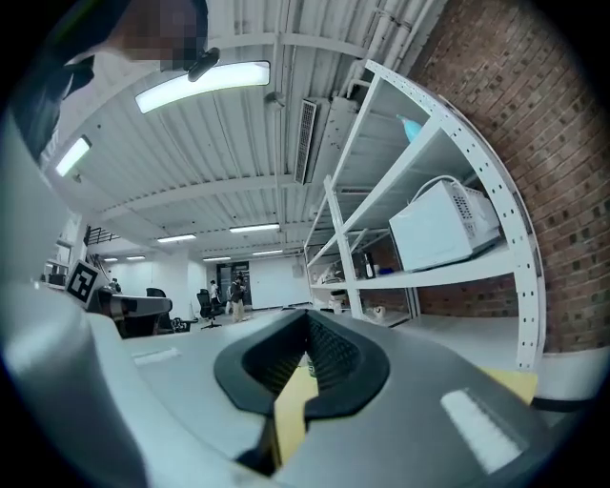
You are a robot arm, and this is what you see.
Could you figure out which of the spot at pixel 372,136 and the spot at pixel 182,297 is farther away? Between the spot at pixel 372,136 and the spot at pixel 182,297, the greater distance from the camera belongs to the spot at pixel 182,297.
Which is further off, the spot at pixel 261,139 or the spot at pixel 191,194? Comparing the spot at pixel 191,194 and the spot at pixel 261,139, the more distant object is the spot at pixel 191,194.
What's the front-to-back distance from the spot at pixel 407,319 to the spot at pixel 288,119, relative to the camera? The spot at pixel 288,119 sits deeper in the scene than the spot at pixel 407,319, by 0.35 m.
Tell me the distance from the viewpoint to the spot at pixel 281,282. From the viewpoint of this photo, the spot at pixel 281,282 is 5.28 m away.
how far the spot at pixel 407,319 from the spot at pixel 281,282 The vector from the spot at pixel 407,319 to the spot at pixel 281,282 has a length of 4.76 m.
